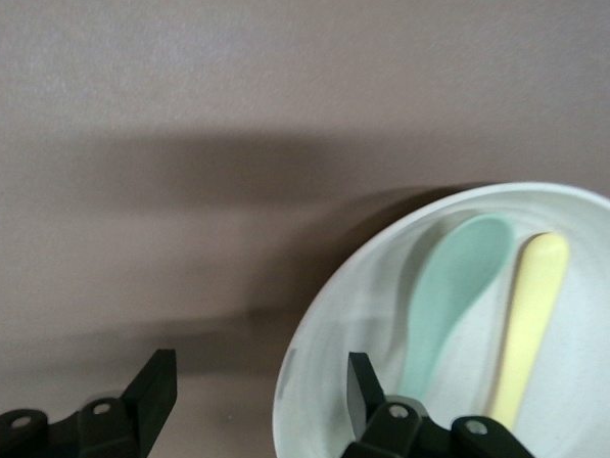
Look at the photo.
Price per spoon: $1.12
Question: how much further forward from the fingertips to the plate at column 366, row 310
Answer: 2.4 cm.

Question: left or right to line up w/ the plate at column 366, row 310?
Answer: Right.

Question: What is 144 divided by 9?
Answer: 144 divided by 9 is 16.

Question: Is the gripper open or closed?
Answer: It's open.

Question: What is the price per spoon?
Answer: $1.12

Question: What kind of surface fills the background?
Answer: A plain, brownish-grey surface.

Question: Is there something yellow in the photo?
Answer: Yes, there is.

